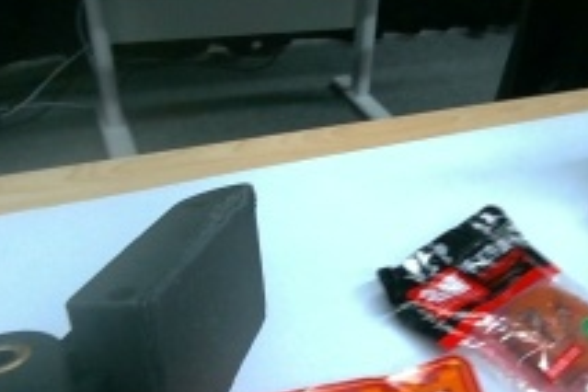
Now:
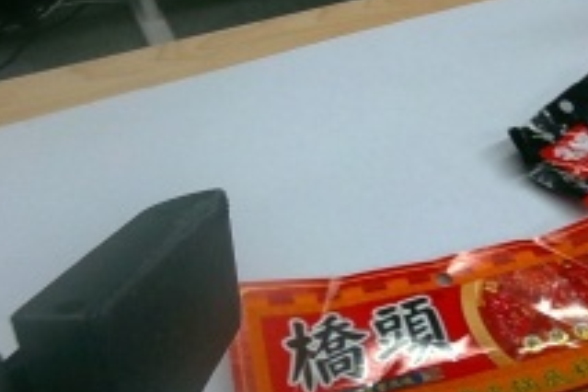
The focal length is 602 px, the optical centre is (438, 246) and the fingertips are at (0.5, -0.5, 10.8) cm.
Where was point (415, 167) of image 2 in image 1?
[287, 299]
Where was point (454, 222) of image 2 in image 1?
[312, 356]
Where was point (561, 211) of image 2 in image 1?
[419, 350]
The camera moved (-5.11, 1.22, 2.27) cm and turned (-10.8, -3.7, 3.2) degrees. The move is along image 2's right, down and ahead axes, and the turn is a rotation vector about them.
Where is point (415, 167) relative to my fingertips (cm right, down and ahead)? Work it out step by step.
In image 1: (287, 299)
Lens distortion: small
Corrected for the turn = (287, 299) rotated by (10.8, 3.7, -3.2) degrees = (328, 192)
Parallax in x = 328 - 415 = -87 px
Pixels from centre = 328 - 438 = -110 px
Depth = (focal length * move right - pixels from centre * move ahead) / parallax = (602 * (-5.11) - (-110) * 2.27) / (-87) = (-3076.22 - (-249.7)) / (-87) = -2826.52 / (-87) = 32.5 cm
Right of the camera = (x - centre x) * depth / focal length = (415 - 438) * 32.5 / 602 = -1.2 cm
Down from the camera = (y - centre y) * depth / focal length = (167 - 246) * 32.5 / 602 = -4.3 cm
From the fingertips = (right, down, depth) - fingertips = (-1.2, -4.3, 32.5) - (0.5, -0.5, 10.8) = (-1.7, -3.8, 21.7) cm
Between the fingers? no
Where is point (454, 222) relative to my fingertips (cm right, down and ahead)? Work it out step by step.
In image 1: (312, 356)
Lens distortion: small
Corrected for the turn = (312, 356) rotated by (10.8, 3.7, -3.2) degrees = (357, 246)
Parallax in x = 357 - 454 = -97 px
Pixels from centre = 357 - 438 = -81 px
Depth = (focal length * move right - pixels from centre * move ahead) / parallax = (602 * (-5.11) - (-81) * 2.27) / (-97) = (-3076.22 - (-183.87)) / (-97) = -2892.35 / (-97) = 29.8 cm
Right of the camera = (x - centre x) * depth / focal length = (454 - 438) * 29.8 / 602 = 0.8 cm
Down from the camera = (y - centre y) * depth / focal length = (222 - 246) * 29.8 / 602 = -1.2 cm
From the fingertips = (right, down, depth) - fingertips = (0.8, -1.2, 29.8) - (0.5, -0.5, 10.8) = (0.3, -0.7, 19.0) cm
Between the fingers? no
